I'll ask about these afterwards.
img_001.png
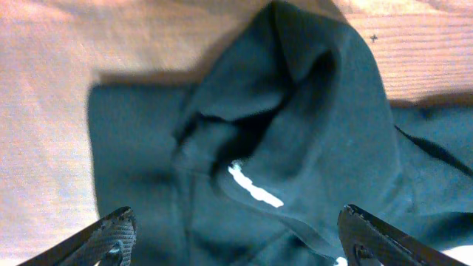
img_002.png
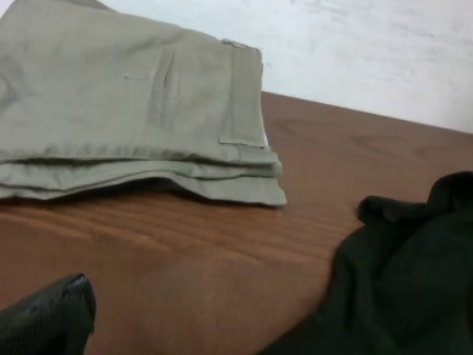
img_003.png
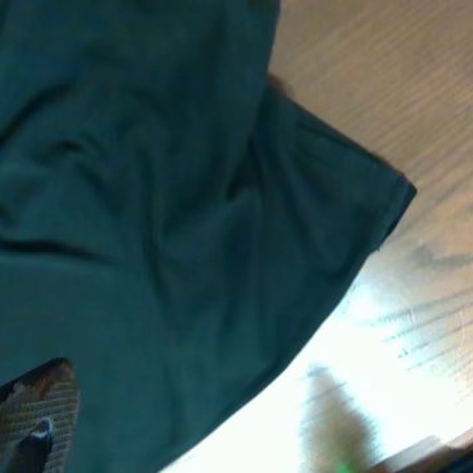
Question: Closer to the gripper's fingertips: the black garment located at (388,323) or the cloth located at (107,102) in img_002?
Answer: the black garment

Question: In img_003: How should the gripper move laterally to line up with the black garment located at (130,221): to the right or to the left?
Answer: left

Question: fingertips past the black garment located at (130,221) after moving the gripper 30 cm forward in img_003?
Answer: yes

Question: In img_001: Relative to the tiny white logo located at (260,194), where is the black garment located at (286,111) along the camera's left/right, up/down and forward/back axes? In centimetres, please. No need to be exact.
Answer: right: 2 cm, up: 6 cm, forward: 0 cm

